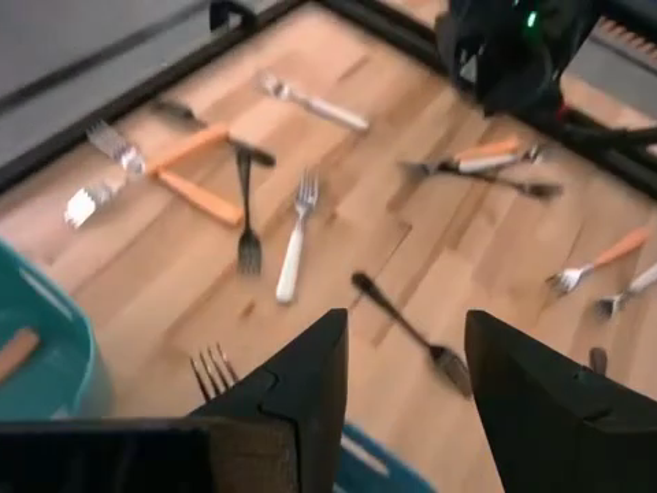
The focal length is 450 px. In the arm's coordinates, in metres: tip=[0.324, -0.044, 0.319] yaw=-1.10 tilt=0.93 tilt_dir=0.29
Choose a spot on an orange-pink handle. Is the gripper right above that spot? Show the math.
Orange-pink handle: pixel (6, 360)
Where the gripper would land: (292, 472)
Error right in the image ~ -0.249 m
Error up in the image ~ 0.078 m
Image right, in the arm's axes = (cos(yaw), sin(yaw)) = (cos(-1.10), sin(-1.10)) = (0.454, -0.891)
Image up, in the arm's axes = (-sin(yaw), cos(yaw)) = (0.891, 0.454)
Move = error right * image right + error up * image up = -0.249 * (0.454, -0.891) + 0.078 * (0.891, 0.454) = (-0.044, 0.257) m
New position = tip + move = (0.324, -0.044) + (-0.044, 0.257) = (0.280, 0.213) m
Distance to move = sqrt((-0.044)**2 + 0.257**2) = 0.261 m
Lined up (within 0.02 m)? 0.261 >= 0.02, so no
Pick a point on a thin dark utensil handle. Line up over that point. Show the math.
Thin dark utensil handle: pixel (362, 281)
Where the gripper would land: (292, 472)
Error right in the image ~ 0.058 m
Error up in the image ~ 0.188 m
Image right, in the arm's axes = (cos(yaw), sin(yaw)) = (cos(-1.10), sin(-1.10)) = (0.454, -0.891)
Image up, in the arm's axes = (-sin(yaw), cos(yaw)) = (0.891, 0.454)
Move = error right * image right + error up * image up = 0.058 * (0.454, -0.891) + 0.188 * (0.891, 0.454) = (0.194, 0.034) m
New position = tip + move = (0.324, -0.044) + (0.194, 0.034) = (0.518, -0.010) m
Distance to move = sqrt(0.194**2 + 0.034**2) = 0.197 m
Lined up before the move (within 0.02 m)? 0.197 >= 0.02, so no
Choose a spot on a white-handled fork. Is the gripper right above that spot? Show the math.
White-handled fork: pixel (307, 192)
Where the gripper would land: (292, 472)
Error right in the image ~ -0.010 m, ignoring height (the point only appears right of the landing spot because of the viewpoint)
Error up in the image ~ 0.298 m
Image right, in the arm's axes = (cos(yaw), sin(yaw)) = (cos(-1.10), sin(-1.10)) = (0.454, -0.891)
Image up, in the arm's axes = (-sin(yaw), cos(yaw)) = (0.891, 0.454)
Move = error right * image right + error up * image up = -0.010 * (0.454, -0.891) + 0.298 * (0.891, 0.454) = (0.261, 0.144) m
New position = tip + move = (0.324, -0.044) + (0.261, 0.144) = (0.585, 0.100) m
Distance to move = sqrt(0.261**2 + 0.144**2) = 0.298 m
Lined up (within 0.02 m)? 0.298 >= 0.02, so no
